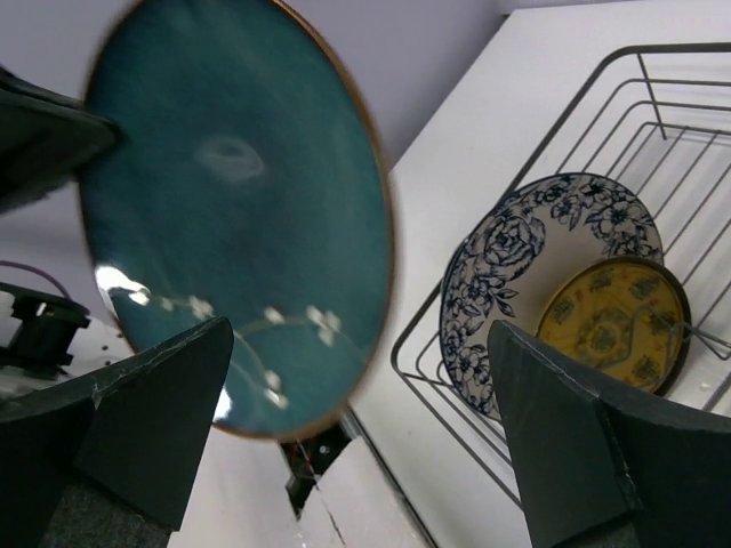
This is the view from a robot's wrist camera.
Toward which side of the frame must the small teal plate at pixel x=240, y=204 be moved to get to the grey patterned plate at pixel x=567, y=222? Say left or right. right
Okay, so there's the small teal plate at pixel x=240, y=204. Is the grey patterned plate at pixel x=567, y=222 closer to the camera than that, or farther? farther
